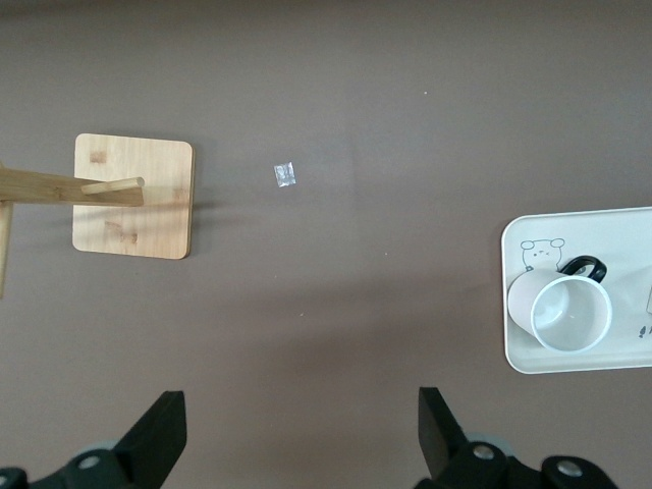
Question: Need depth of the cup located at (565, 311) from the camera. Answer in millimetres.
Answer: The camera is 542 mm from the cup located at (565, 311).

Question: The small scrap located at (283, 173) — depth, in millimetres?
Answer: The small scrap located at (283, 173) sits about 536 mm away.

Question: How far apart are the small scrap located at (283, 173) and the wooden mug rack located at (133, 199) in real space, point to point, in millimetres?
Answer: Roughly 197 mm.

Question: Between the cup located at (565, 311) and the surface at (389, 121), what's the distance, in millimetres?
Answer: roughly 356 mm

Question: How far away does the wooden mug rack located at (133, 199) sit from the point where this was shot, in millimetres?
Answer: I'd say 510 mm.

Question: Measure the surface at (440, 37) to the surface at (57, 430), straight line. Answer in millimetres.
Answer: That's roughly 775 mm.

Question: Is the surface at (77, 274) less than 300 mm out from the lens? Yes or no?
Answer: No

